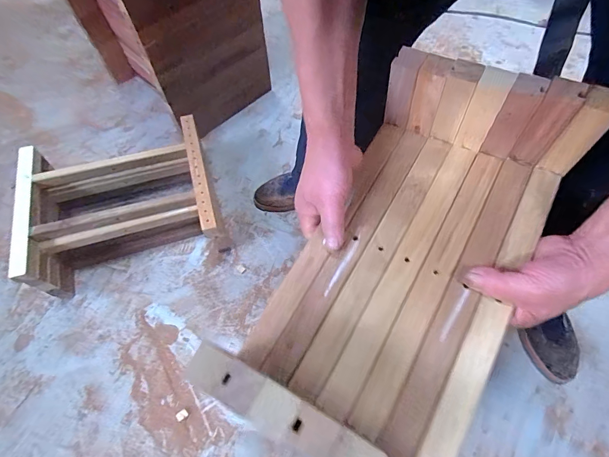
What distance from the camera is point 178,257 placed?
82.5 cm

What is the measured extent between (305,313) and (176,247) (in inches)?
23.01

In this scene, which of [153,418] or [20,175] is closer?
[153,418]

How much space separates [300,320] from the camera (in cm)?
34.6

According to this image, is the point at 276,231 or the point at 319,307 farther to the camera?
the point at 276,231

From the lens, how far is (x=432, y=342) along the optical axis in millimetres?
313

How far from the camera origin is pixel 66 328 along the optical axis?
0.74 m

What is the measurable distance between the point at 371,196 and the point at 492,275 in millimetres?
152

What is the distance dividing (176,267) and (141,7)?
52.3cm

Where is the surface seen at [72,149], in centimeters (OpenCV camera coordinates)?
(-62.0, -20.9, 95.1)

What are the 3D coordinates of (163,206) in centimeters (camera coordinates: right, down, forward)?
(-29.3, -4.3, 73.2)

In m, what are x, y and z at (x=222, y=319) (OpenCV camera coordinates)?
(-0.177, 0.201, 0.750)

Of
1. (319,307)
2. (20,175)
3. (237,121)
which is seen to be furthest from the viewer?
(237,121)

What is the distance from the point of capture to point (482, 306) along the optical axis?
32.1cm

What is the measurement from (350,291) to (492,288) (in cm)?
13.0

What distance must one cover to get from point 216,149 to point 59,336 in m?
0.58

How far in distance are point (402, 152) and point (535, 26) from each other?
123.4 centimetres

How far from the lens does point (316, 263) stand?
1.220ft

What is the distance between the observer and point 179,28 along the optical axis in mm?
736

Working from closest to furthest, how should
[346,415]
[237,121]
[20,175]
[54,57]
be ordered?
[346,415]
[20,175]
[237,121]
[54,57]

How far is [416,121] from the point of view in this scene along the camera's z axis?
0.42 metres

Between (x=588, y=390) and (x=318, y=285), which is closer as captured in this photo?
(x=318, y=285)

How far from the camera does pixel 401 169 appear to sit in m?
0.42
